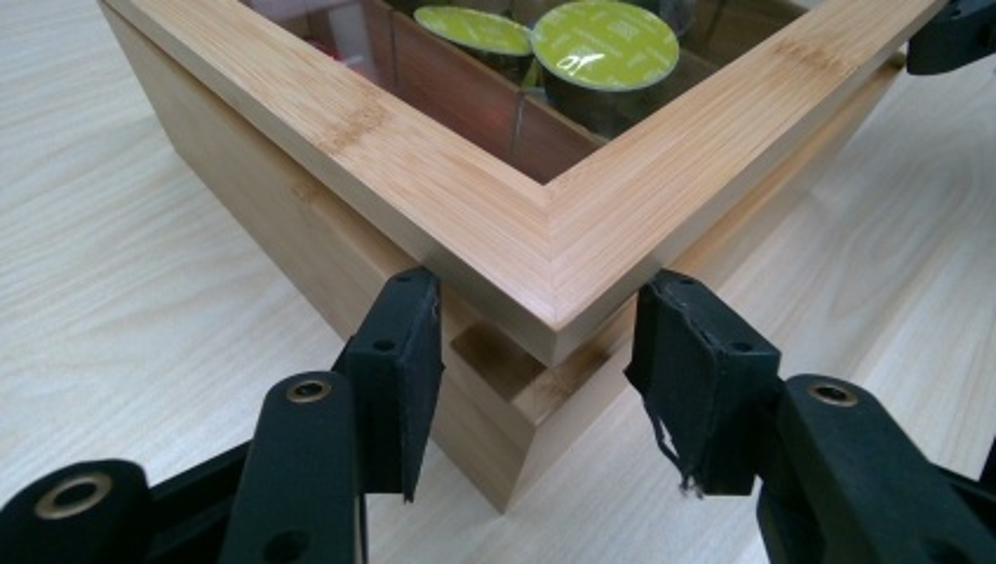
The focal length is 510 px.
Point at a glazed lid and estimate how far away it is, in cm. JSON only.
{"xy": [602, 41], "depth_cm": 18.3}
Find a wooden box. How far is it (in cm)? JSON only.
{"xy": [365, 193], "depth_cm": 9.6}
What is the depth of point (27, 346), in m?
0.181
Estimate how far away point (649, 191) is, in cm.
9.4
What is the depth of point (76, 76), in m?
0.278
